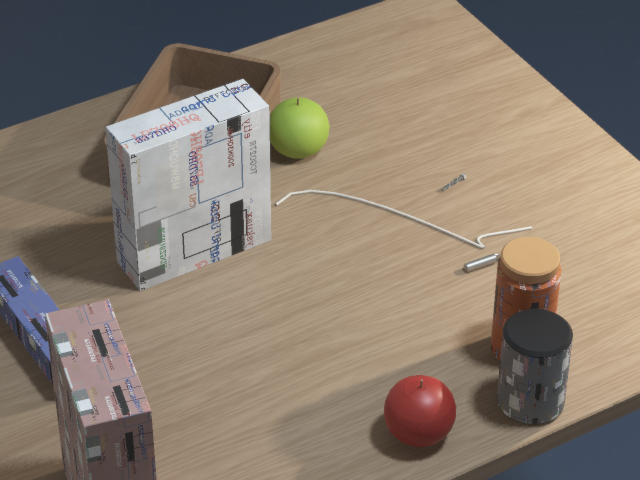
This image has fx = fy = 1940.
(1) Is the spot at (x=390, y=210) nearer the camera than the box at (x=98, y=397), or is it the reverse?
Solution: The box at (x=98, y=397).
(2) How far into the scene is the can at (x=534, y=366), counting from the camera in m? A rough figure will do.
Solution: Approximately 2.0 m.
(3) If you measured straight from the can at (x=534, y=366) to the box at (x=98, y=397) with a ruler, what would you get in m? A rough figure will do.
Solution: Approximately 0.5 m.
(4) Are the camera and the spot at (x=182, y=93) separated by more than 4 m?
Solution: No.
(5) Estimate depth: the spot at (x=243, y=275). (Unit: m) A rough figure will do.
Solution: Approximately 2.3 m.
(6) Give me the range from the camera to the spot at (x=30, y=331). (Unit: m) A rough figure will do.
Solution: Approximately 2.2 m.
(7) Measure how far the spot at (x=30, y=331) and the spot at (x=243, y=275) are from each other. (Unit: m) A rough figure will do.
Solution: Approximately 0.3 m.
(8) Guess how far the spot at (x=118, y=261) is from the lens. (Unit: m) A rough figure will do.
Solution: Approximately 2.3 m.
